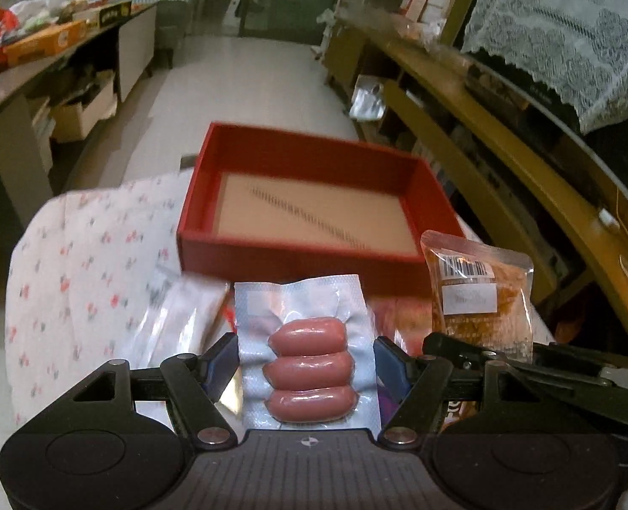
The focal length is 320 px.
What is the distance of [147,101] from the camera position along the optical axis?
3.381 feet

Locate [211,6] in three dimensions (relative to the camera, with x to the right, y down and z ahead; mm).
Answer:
(-1014, -2540, 2345)

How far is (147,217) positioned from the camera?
311mm

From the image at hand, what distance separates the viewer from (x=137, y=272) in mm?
269

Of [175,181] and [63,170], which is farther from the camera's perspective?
[63,170]

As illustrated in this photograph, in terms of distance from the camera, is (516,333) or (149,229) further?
(149,229)

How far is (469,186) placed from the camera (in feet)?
1.730

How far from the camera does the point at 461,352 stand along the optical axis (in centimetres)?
14.8

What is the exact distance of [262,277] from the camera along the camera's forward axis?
0.277m

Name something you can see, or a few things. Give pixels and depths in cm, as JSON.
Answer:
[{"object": "sausage pack", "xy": [308, 377], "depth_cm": 13.0}]

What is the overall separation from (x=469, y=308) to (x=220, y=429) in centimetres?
15.6

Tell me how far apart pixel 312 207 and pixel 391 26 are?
962 millimetres

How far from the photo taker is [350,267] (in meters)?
0.274

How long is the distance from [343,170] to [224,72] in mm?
1356

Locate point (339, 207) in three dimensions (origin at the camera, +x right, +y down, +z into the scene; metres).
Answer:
(0.032, -0.060, 0.394)

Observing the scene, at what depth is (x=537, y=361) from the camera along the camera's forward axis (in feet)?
0.493

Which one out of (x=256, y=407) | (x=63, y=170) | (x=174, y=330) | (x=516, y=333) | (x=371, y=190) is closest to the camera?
(x=256, y=407)

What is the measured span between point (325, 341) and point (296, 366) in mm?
17
